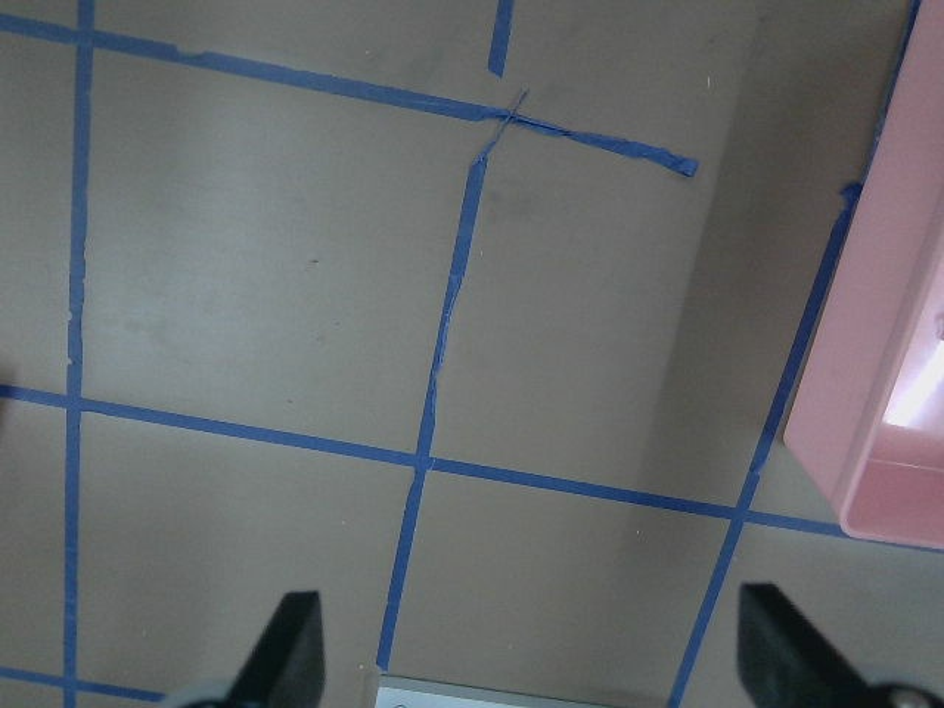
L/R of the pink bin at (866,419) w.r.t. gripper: right
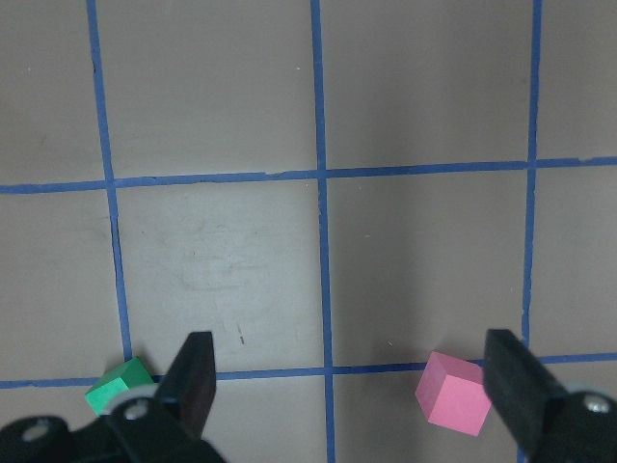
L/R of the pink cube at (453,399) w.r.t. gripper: right
